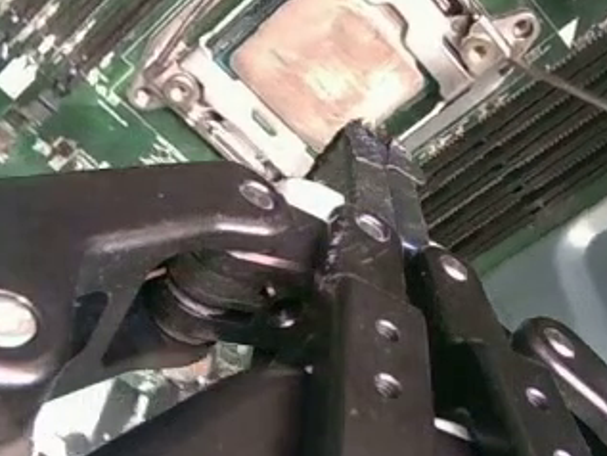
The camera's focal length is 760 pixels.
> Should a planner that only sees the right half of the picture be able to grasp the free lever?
yes
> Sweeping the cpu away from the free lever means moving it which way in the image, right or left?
left
